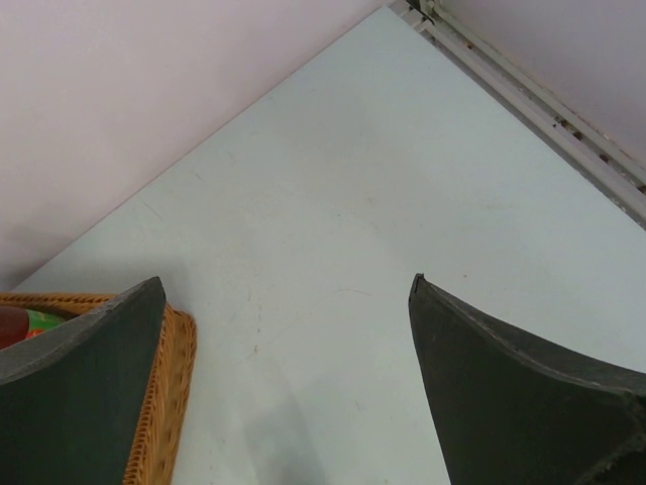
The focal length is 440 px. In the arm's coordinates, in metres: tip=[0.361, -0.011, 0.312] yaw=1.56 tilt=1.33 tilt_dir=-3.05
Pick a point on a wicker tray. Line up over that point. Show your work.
Wicker tray: at (162, 447)
Going straight down, the gripper lands at: (420, 382)
Gap right in the image ~ -0.256 m
Gap up in the image ~ -0.056 m
Image right, in the arm's axes = (cos(yaw), sin(yaw)) = (cos(1.56), sin(1.56)) = (0.011, 1.000)
Image up, in the arm's axes = (-sin(yaw), cos(yaw)) = (-1.000, 0.011)
Move = gap right * image right + gap up * image up = -0.256 * (0.011, 1.000) + (-0.056) * (-1.000, 0.011) = (0.053, -0.257) m
Target = tip + move = (0.361, -0.011) + (0.053, -0.257) = (0.414, -0.268) m
Distance to move = sqrt(0.053**2 + (-0.257)**2) = 0.262 m
Lined up before moving (within 0.02 m)? 0.262 >= 0.02, so no
